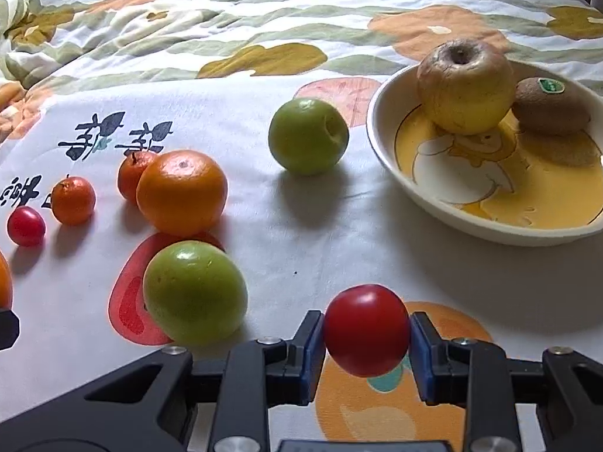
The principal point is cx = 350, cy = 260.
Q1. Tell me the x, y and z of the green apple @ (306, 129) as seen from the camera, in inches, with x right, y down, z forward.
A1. (-1.4, -2.2, 10.8)

